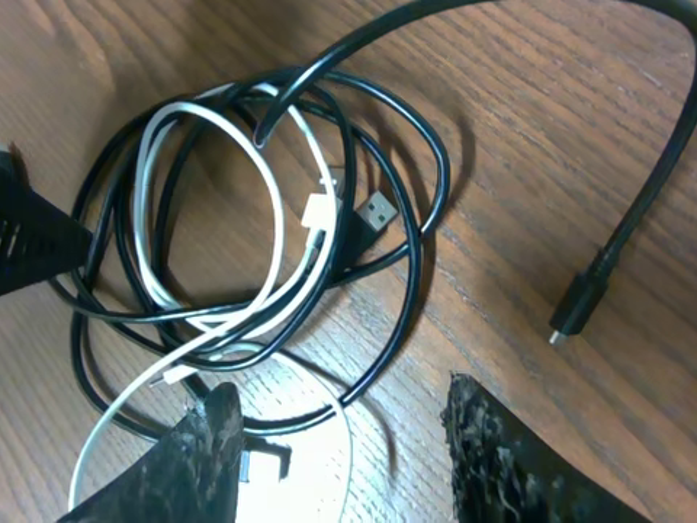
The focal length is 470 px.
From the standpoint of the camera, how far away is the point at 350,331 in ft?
0.62

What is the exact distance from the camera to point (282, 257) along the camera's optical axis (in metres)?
0.20

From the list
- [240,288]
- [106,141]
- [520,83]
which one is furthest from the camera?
[106,141]

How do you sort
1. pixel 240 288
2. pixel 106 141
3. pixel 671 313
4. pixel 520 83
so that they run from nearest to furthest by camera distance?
1. pixel 671 313
2. pixel 520 83
3. pixel 240 288
4. pixel 106 141

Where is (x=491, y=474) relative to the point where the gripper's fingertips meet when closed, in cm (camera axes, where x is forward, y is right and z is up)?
(-2.5, 2.5, 0.3)

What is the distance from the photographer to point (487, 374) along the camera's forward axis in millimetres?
176

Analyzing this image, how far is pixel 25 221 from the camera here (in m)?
0.15

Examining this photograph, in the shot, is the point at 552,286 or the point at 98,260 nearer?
the point at 552,286

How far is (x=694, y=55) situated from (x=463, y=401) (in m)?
0.17

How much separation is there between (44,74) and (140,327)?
155mm

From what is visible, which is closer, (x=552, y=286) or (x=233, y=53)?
(x=552, y=286)

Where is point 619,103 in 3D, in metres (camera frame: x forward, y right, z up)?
(0.175, 0.100, 0.058)

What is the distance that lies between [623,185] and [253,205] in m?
0.15

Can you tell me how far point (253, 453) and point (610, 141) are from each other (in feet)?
0.61

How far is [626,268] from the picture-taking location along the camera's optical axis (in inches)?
6.63

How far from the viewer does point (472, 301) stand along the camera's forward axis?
180 millimetres

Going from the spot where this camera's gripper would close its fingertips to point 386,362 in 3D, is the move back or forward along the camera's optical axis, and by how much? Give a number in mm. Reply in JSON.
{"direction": "forward", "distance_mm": 86}

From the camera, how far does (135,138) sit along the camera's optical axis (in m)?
0.23

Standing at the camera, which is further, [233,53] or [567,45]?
[233,53]

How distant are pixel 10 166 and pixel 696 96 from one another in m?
0.32

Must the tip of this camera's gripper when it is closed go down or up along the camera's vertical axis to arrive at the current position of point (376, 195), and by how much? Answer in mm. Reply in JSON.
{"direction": "up", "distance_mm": 61}

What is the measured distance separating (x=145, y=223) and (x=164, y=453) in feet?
0.57

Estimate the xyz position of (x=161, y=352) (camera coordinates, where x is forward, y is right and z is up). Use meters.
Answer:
(0.207, -0.083, -0.040)

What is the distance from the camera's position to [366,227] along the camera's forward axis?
19.3 centimetres

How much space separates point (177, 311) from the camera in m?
0.20

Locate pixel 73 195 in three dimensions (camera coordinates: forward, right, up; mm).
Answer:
(235, -141, 34)

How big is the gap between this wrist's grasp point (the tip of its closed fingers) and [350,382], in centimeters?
9.4
